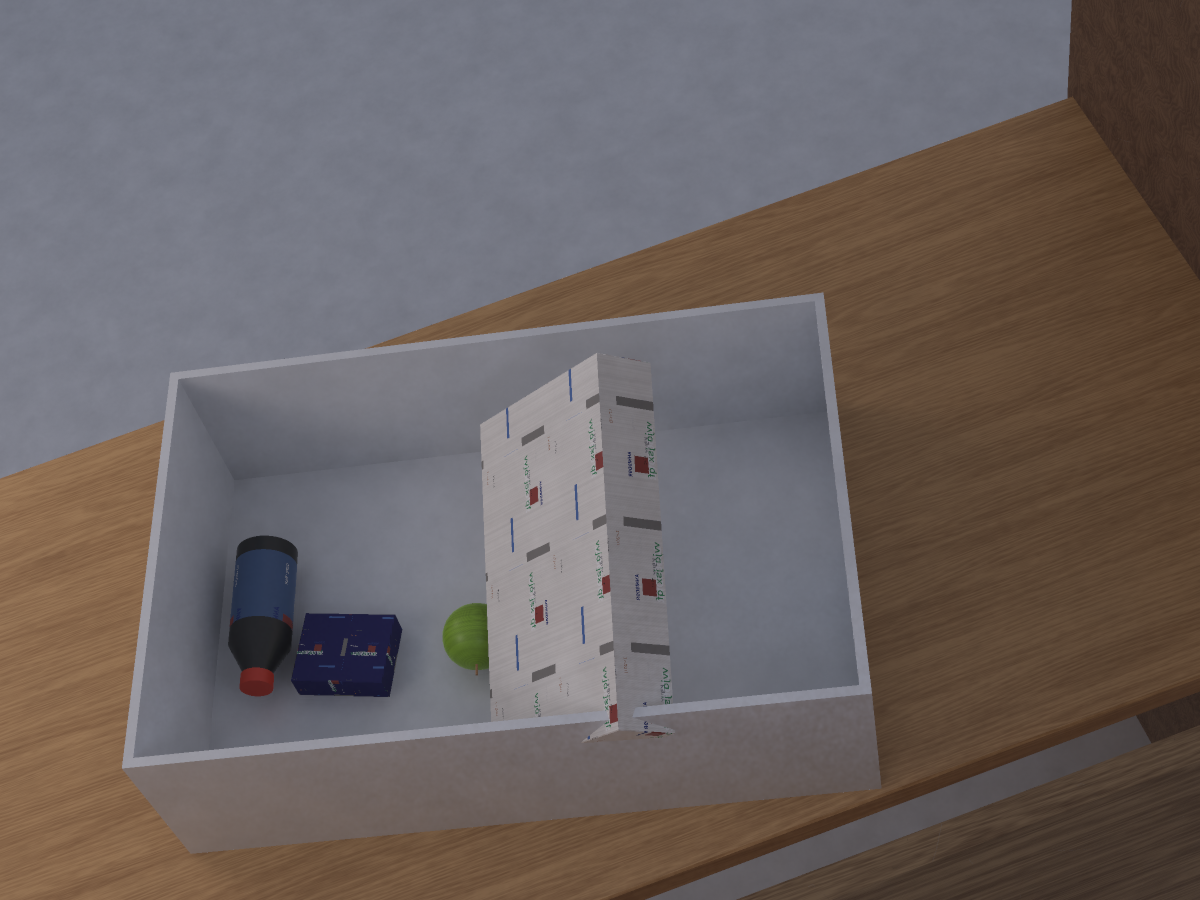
Q: What's the 3D distance the spot at (x=93, y=836) to the spot at (x=395, y=557)? Spell it out.
A: thirty-seven centimetres
Q: How much is the distance from the box located at (x=577, y=551) to the bottle located at (x=262, y=610)? Spell it out.
A: thirty-four centimetres
Q: Is the spot at (x=504, y=41) at less than 280 centimetres from the camera? Answer yes or no.
A: no
Q: Guess how far the bottle located at (x=262, y=610) is from the lens. Spell it out.
A: one hundred seventy-nine centimetres
